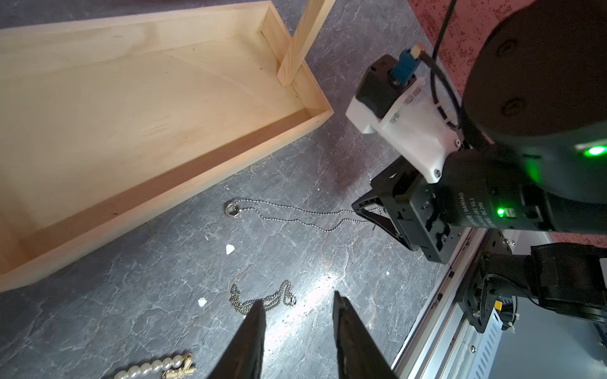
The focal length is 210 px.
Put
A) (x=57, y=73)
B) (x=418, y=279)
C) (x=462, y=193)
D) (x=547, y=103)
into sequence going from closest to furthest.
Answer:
(x=547, y=103), (x=462, y=193), (x=57, y=73), (x=418, y=279)

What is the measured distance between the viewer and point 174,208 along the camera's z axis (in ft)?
0.66

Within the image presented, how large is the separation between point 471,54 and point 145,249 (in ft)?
2.36

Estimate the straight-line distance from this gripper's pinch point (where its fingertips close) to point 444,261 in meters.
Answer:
0.14

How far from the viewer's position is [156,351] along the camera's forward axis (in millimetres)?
174

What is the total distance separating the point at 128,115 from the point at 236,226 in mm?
141

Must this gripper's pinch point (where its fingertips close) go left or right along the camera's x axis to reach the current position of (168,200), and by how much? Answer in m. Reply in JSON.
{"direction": "left", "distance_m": 0.105}

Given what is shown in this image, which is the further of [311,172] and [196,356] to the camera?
[311,172]

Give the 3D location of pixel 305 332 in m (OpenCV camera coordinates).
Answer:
(0.005, 0.146, 0.231)

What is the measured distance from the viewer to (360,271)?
279mm

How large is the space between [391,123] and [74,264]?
0.870 ft

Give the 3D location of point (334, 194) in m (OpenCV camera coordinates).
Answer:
(0.046, 0.008, 0.287)

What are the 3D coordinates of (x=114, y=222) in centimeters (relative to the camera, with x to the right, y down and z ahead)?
(-13.1, 2.3, 15.0)

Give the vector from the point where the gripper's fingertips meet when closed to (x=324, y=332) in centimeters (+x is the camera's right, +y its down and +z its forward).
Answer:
(2.6, 10.1, 14.5)

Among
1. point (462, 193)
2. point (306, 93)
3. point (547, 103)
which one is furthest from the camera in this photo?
point (306, 93)

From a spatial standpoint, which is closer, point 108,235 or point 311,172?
point 108,235

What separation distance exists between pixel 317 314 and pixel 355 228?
11.0 cm

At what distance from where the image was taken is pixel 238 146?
239 mm

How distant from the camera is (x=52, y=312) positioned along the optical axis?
0.505 feet

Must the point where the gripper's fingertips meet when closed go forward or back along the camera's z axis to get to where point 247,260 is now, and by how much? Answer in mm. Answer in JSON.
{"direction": "forward", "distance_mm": 125}

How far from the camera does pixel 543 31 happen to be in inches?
3.33

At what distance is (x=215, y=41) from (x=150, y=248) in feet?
0.74

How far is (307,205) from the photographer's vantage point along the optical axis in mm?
265

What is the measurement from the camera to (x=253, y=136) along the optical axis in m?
0.25

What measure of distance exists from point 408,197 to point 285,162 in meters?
0.15

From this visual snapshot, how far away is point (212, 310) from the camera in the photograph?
7.79 inches

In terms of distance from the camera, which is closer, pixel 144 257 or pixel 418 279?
pixel 144 257
